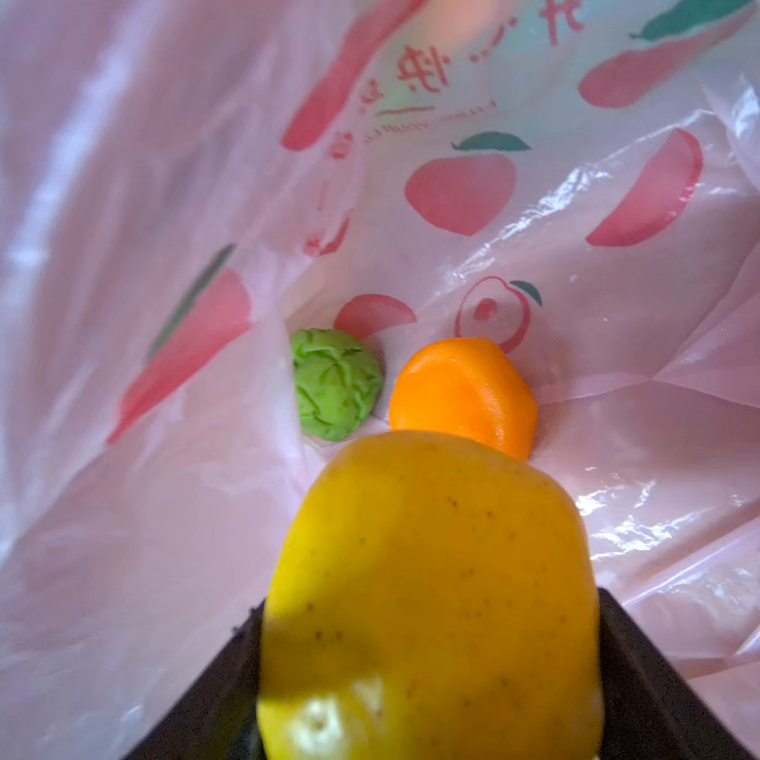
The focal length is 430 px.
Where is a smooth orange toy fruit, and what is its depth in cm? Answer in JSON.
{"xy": [467, 395], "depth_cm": 20.0}
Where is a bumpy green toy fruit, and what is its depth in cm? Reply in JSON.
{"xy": [336, 384], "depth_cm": 25.2}
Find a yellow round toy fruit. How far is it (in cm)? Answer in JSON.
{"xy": [429, 579], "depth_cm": 7.2}
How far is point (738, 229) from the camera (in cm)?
17.8
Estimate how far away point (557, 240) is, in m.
0.231
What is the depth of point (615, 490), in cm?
19.5
